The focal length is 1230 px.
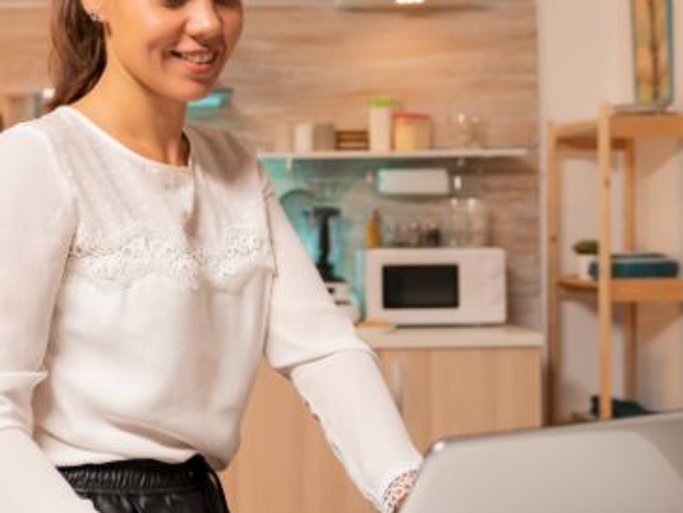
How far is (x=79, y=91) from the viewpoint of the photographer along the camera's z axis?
1.52 m

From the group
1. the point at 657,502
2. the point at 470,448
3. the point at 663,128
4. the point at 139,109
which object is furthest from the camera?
the point at 663,128

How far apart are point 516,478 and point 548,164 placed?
3.66 metres

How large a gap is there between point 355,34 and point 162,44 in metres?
3.14

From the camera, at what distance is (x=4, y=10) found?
422cm

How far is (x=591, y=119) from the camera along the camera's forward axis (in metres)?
4.32

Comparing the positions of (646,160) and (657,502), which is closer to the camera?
(657,502)

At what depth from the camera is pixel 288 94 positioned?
4.35 metres

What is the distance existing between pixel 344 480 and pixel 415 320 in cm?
58

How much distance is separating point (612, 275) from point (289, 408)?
3.48 feet

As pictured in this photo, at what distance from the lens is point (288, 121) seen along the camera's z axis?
171 inches

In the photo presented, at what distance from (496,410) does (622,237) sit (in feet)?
2.84

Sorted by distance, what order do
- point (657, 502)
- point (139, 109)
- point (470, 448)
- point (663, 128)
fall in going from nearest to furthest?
point (470, 448) → point (657, 502) → point (139, 109) → point (663, 128)

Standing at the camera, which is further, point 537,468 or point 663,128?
point 663,128

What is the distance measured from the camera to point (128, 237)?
4.44ft

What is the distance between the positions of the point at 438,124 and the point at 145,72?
3.17 m

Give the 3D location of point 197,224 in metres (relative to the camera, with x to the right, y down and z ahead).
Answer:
(-0.17, -0.04, 1.45)

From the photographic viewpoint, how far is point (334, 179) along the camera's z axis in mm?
4379

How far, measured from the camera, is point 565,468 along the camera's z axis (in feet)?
2.55

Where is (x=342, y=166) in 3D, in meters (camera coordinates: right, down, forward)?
(0.00, -0.32, 4.39)

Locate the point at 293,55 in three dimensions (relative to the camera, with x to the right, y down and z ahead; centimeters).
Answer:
(-17, -71, 435)

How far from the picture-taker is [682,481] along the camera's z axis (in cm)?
87

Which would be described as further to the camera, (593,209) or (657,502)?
(593,209)
